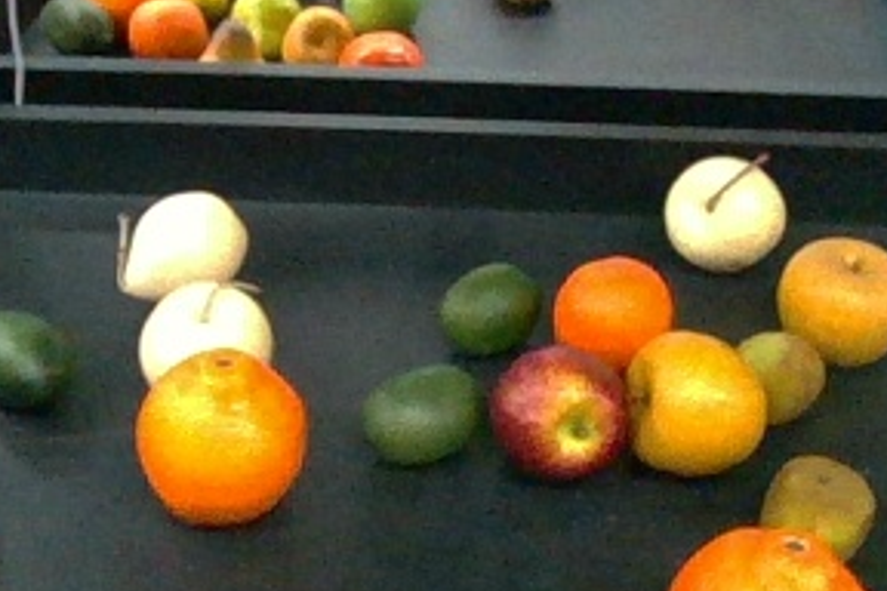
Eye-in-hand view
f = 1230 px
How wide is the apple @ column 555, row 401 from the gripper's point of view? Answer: 7.9 cm
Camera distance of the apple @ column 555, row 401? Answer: 71.3 cm
